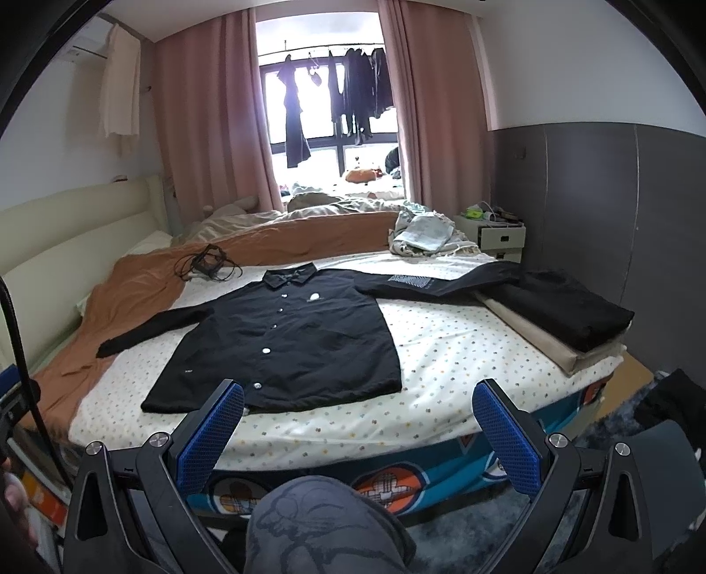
Input: How far does the camera sit from point <453, 418>?
Options: 23 centimetres | 38 centimetres
Output: 38 centimetres
Input: Tell me the distance between the camera and point <572, 265>.
Options: 194 centimetres | 125 centimetres
Output: 125 centimetres
Input: Is distance camera to the shirt @ <282, 340> smaller than 100 centimetres?
Options: No | Yes
Output: Yes
Input: Could you estimate how far point <328, 150> is from the camera?
Options: 52 centimetres | 546 centimetres | 114 centimetres | 249 centimetres
Output: 249 centimetres
Input: Tell me the distance between the camera and point <198, 230>.
Options: 130 centimetres | 210 centimetres | 339 centimetres
Output: 130 centimetres
Input: Relative to point <446, 527>, how far back does point <211, 153> sit?
Options: 106 centimetres | 229 centimetres | 156 centimetres | 72 centimetres
Output: 106 centimetres
